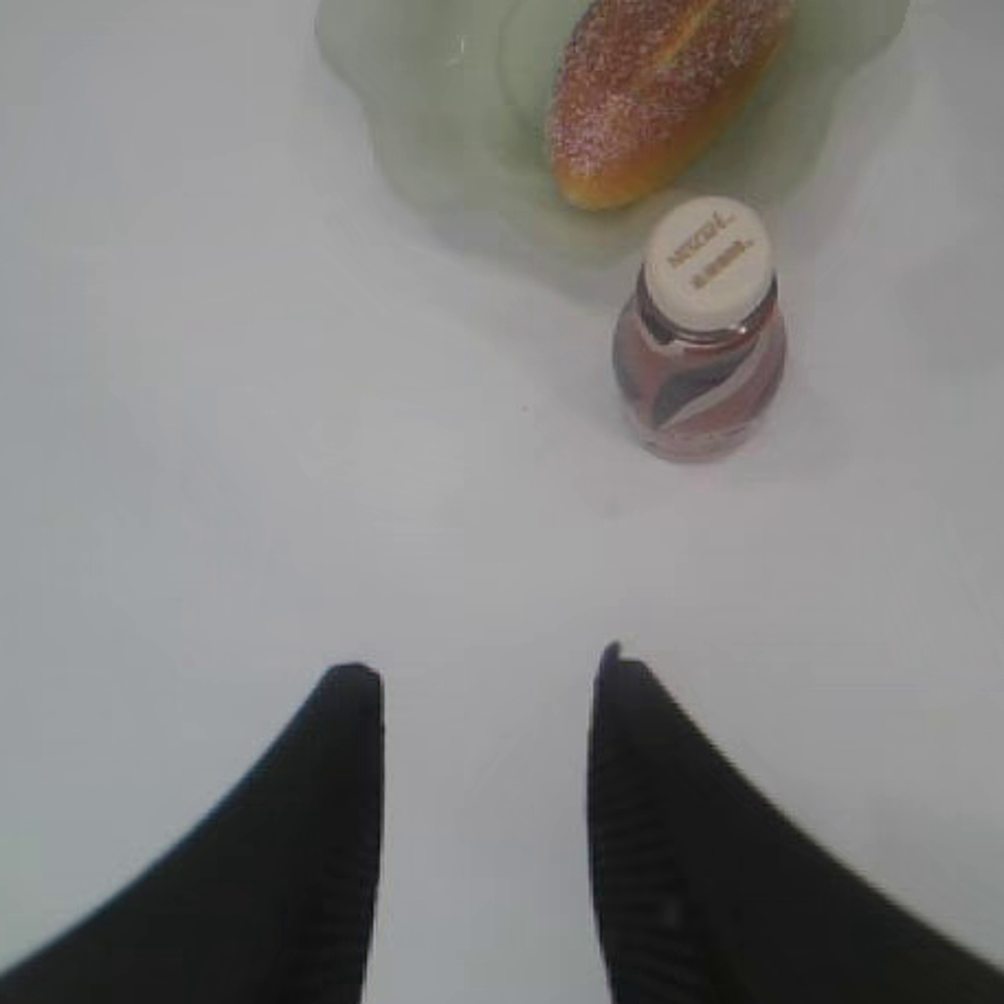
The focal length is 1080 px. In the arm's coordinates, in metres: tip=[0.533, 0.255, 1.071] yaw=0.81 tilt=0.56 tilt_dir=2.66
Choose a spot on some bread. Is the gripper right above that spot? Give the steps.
Bread: pixel (675, 42)
Where the gripper would land: (609, 672)
Gap right in the image ≈ 0.030 m
Gap up in the image ≈ 0.223 m
Image right, in the arm's axes = (cos(yaw), sin(yaw)) = (cos(0.81), sin(0.81)) = (0.689, 0.724)
Image up, in the arm's axes = (-sin(yaw), cos(yaw)) = (-0.724, 0.689)
Move = gap right × image right + gap up × image up = 0.030 × (0.689, 0.724) + 0.223 × (-0.724, 0.689) = (-0.141, 0.175) m
New position = tip + move = (0.533, 0.255) + (-0.141, 0.175) = (0.392, 0.430) m
Distance to move = √((-0.141)² + 0.175²) = 0.225 m
Lined up (within 0.02 m)? 0.225 ≥ 0.02, so no
